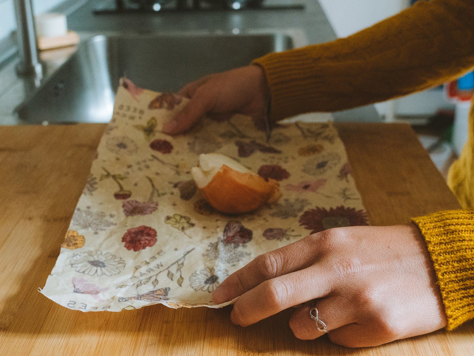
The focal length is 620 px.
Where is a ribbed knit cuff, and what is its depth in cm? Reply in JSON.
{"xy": [293, 82], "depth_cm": 61.7}
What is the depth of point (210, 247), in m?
0.49
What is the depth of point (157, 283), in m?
0.45
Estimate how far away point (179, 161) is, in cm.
60.3
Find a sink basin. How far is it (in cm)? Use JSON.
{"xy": [141, 66], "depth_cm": 102.9}
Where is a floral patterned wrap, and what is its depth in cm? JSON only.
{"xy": [172, 216], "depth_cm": 52.5}
